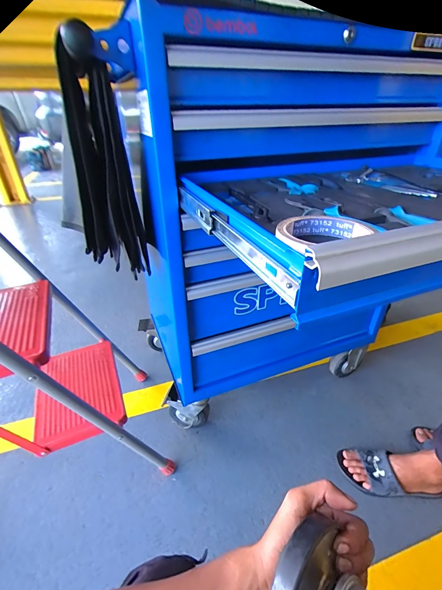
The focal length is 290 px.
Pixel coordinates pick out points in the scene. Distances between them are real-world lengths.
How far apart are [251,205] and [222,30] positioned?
0.791ft

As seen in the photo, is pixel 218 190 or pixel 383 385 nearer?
pixel 218 190

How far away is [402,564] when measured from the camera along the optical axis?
2.069 feet

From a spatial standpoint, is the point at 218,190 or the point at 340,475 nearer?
the point at 218,190

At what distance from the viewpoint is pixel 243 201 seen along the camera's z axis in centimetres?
46.8

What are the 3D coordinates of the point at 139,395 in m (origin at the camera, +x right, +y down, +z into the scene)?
(-0.276, 0.339, 0.992)

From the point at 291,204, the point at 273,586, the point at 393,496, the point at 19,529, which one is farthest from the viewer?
the point at 393,496

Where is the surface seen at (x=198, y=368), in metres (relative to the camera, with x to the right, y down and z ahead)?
(-0.055, 0.182, 0.729)

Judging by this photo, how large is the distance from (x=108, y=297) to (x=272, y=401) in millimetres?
935

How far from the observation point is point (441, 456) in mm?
637

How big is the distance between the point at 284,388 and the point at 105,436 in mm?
597

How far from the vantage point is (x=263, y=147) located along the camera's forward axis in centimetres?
62.2

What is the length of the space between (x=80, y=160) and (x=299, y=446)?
902mm

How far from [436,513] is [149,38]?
43.82 inches

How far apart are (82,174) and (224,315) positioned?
0.402m

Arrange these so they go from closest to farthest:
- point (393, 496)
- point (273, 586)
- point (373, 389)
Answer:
point (273, 586)
point (393, 496)
point (373, 389)

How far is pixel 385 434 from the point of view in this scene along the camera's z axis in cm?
88.1

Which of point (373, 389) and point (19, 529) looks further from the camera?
point (373, 389)

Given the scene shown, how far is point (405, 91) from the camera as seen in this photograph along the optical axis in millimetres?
606

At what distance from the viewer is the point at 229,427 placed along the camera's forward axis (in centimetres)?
91.3

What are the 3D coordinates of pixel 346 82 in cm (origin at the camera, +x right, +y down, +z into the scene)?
(24.9, -42.2, 58.2)

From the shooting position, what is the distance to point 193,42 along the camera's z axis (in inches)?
16.13

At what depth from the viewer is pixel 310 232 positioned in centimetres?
30.7
